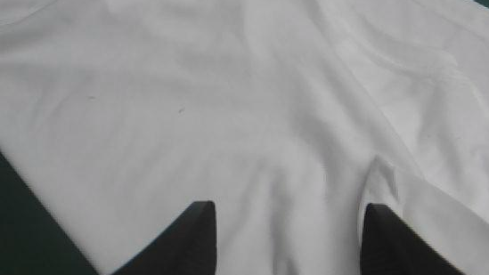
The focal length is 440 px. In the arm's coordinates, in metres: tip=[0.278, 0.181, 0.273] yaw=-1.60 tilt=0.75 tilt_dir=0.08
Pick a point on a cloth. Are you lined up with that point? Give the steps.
Cloth: at (273, 72)
Spot straight below the gripper: (309, 270)
Error right in the picture ≈ -0.029 m
Error up in the picture ≈ 0.150 m
Picture right, in the arm's axes = (cos(yaw), sin(yaw)) = (cos(-1.60), sin(-1.60)) = (-0.029, -1.000)
Picture up, in the arm's axes = (-sin(yaw), cos(yaw)) = (1.000, -0.029)
Move = error right × picture right + error up × picture up = -0.029 × (-0.029, -1.000) + 0.150 × (1.000, -0.029) = (0.151, 0.025) m
Target = tip + move = (0.278, 0.181) + (0.151, 0.025) = (0.429, 0.206) m
Length of the move = √(0.151² + 0.025²) = 0.153 m
Lined up (within 0.02 m)? 0.153 ≥ 0.02, so no
